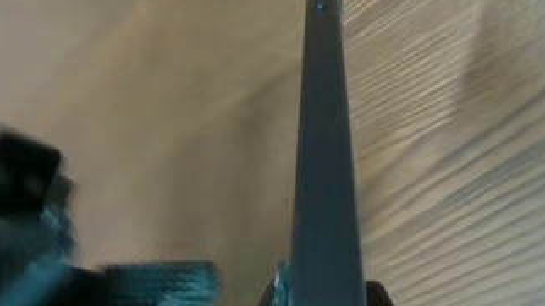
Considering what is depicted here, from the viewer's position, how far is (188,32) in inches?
19.46

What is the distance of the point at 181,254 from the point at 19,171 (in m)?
0.252

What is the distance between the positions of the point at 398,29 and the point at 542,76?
98 millimetres

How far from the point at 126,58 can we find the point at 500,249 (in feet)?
1.356

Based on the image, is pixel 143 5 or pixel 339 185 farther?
pixel 143 5

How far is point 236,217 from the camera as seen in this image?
461mm

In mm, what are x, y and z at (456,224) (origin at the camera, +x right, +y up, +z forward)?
(109, -42, 318)

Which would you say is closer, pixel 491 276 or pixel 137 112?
pixel 491 276

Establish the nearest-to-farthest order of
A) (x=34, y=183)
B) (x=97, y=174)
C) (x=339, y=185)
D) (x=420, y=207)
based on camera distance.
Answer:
(x=339, y=185), (x=34, y=183), (x=420, y=207), (x=97, y=174)

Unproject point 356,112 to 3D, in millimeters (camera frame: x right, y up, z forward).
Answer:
(57, 27, 366)

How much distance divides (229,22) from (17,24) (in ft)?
0.777

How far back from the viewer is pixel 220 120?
0.469m

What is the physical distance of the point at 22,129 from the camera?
2.499ft

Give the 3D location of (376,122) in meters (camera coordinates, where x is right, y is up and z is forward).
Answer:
(0.069, 0.020, 0.355)

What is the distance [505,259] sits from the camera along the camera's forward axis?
0.297 meters

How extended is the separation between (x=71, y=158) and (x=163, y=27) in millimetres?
225

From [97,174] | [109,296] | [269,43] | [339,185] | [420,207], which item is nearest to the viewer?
[339,185]

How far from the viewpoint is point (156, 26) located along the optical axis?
53.1cm

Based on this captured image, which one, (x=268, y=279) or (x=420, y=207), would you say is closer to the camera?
(x=420, y=207)

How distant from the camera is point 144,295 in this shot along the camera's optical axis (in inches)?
9.91

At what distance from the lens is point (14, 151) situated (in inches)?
11.17

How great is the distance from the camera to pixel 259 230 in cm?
44.1

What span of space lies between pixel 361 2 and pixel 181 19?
0.661 feet
